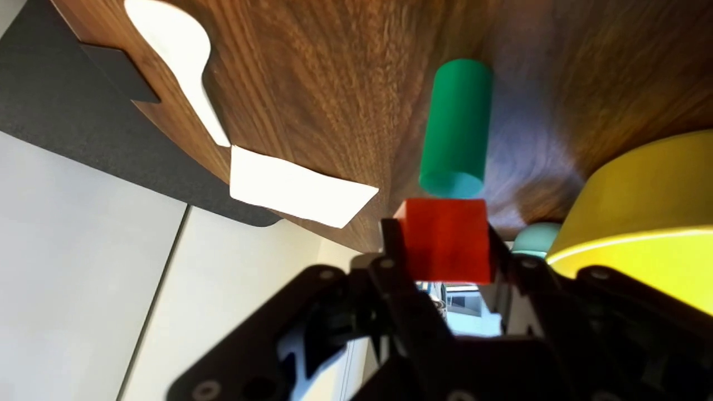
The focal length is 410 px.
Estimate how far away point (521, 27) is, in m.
0.17
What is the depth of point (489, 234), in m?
0.15
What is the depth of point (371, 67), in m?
0.21
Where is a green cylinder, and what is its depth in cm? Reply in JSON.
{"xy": [458, 122], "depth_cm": 17.9}
